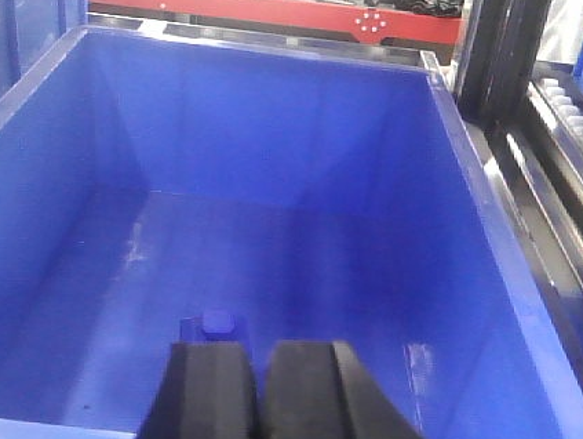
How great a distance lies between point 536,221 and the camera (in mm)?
786

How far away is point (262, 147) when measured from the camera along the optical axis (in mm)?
692

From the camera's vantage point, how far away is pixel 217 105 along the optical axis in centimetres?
67.0

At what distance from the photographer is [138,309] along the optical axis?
1.838ft

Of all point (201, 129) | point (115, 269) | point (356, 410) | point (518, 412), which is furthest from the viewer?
point (201, 129)

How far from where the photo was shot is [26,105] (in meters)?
0.499

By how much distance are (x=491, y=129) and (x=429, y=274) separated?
1.753ft

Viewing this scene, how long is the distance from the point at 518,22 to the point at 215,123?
0.498m

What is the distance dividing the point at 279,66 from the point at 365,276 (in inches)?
8.50

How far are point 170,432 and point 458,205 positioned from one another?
0.418 meters

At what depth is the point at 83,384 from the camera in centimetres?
48.6

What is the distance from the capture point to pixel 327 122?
2.229 feet

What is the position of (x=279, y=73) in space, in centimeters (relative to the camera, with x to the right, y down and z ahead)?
(-1.2, -14.1, 65.5)

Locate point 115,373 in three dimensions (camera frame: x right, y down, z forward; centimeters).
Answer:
(-12.9, 11.3, 49.9)

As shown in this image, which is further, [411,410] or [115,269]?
[115,269]

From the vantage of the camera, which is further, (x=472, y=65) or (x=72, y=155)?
(x=472, y=65)

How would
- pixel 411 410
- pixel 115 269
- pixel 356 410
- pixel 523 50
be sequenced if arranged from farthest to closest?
pixel 523 50, pixel 115 269, pixel 411 410, pixel 356 410

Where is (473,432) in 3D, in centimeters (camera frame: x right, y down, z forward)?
(10.4, 12.2, 40.0)

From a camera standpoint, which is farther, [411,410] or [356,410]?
[411,410]

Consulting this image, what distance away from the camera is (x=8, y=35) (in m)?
0.758

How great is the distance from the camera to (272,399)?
96 millimetres

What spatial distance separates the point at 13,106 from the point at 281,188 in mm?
302

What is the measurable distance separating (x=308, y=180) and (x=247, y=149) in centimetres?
7.1
